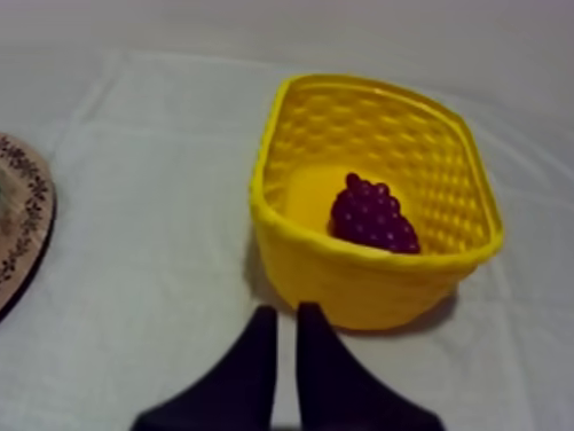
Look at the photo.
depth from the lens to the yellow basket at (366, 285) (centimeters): 28.4
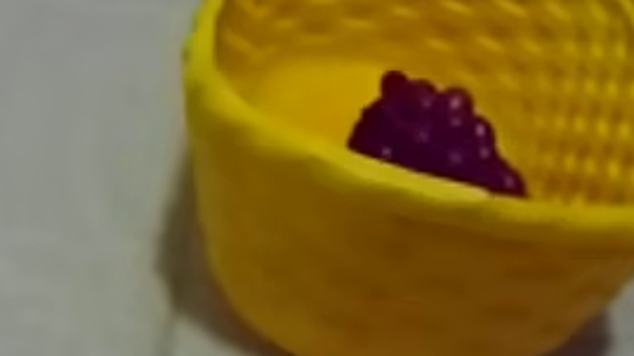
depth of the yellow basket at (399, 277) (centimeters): 27.5
